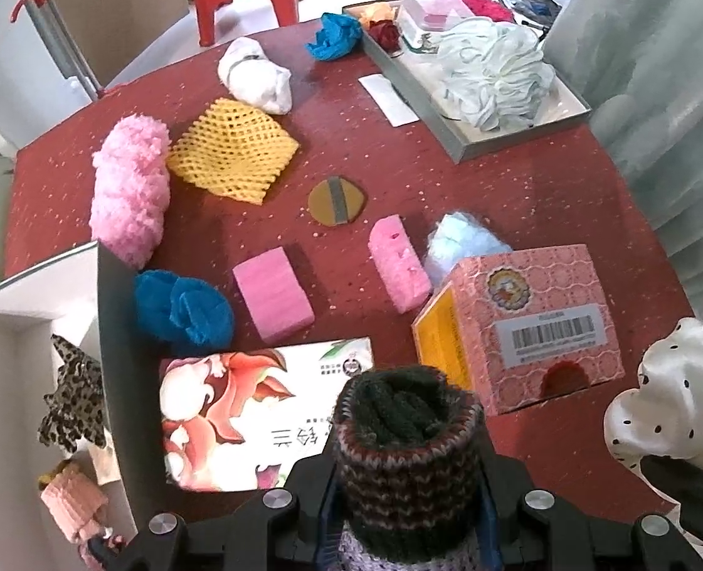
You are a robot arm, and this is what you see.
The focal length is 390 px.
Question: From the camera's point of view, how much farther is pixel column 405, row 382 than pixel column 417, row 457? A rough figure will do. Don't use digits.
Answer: three centimetres

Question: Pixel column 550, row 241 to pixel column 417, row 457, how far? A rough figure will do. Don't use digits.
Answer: thirty-three centimetres

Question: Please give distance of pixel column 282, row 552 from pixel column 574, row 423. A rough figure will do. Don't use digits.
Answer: thirty-one centimetres

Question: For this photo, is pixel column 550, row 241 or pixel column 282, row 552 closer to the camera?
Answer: pixel column 282, row 552

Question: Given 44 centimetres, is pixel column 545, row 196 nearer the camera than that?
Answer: yes

